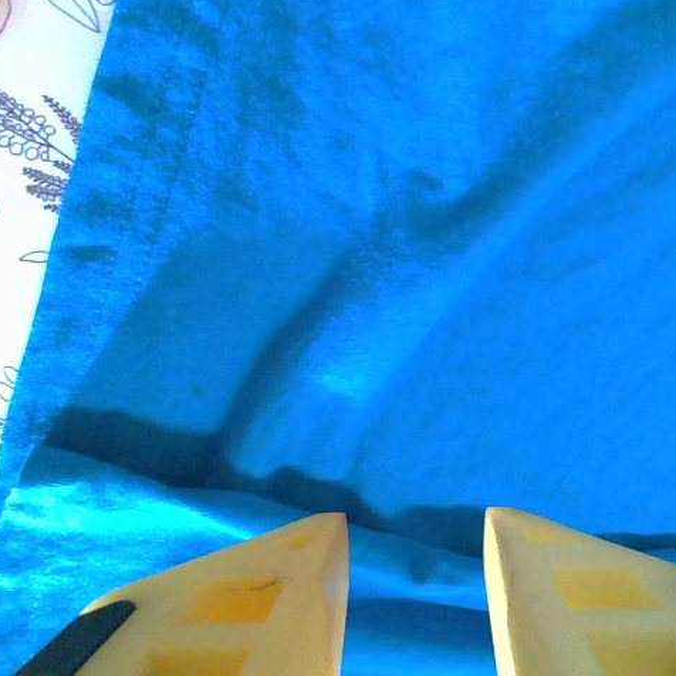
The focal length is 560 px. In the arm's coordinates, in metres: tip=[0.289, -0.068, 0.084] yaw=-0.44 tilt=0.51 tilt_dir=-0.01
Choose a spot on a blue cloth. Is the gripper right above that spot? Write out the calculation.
Blue cloth: pixel (516, 250)
Where the gripper would land: (306, 411)
Gap right in the picture ≈ 0.067 m
Gap up in the picture ≈ 0.039 m
Picture right, in the arm's axes = (cos(yaw), sin(yaw)) = (cos(-0.44), sin(-0.44)) = (0.905, -0.426)
Picture up, in the arm's axes = (-sin(yaw), cos(yaw)) = (0.426, 0.905)
Move = gap right * picture right + gap up * picture up = 0.067 * (0.905, -0.426) + 0.039 * (0.426, 0.905) = (0.077, 0.007) m
New position = tip + move = (0.289, -0.068) + (0.077, 0.007) = (0.366, -0.061) m
Length of the move = sqrt(0.077^2 + 0.007^2) = 0.077 m
Lined up (within 0.02 m)? 0.077 >= 0.02, so no
